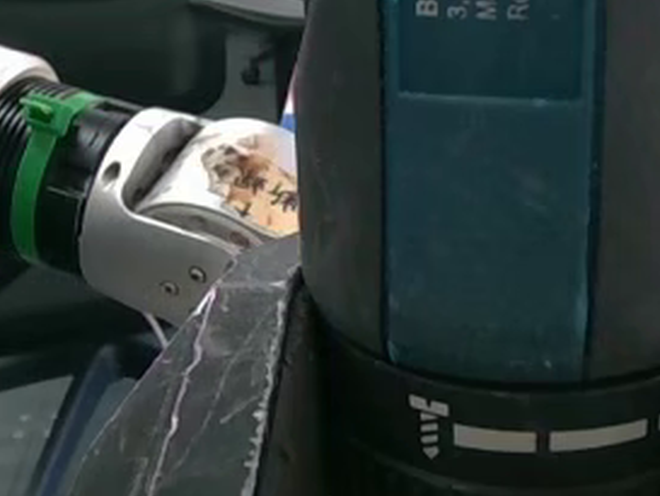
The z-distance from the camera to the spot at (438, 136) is 0.06 metres.
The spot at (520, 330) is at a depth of 0.07 metres.
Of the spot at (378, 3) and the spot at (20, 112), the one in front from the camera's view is the spot at (378, 3).
